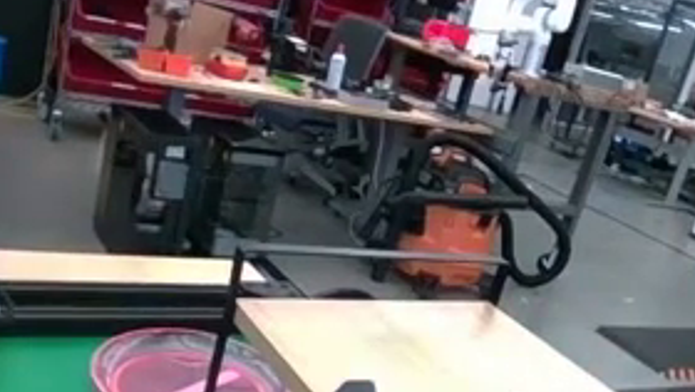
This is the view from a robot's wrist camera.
Operator: Could you check if the spot at pixel column 539, row 28 is closer to the camera than 26ft? Write 1 for yes and 0 for no.
Robot: 1
Operator: What depth does the camera see the spot at pixel column 165, row 368 at?
Robot: 2.1ft
Operator: Need the closer of the spot at pixel column 383, row 48 and the spot at pixel column 418, row 380 to the camera.
Robot: the spot at pixel column 418, row 380
Operator: What is the depth value of the spot at pixel column 8, row 318?
Robot: 2.1ft
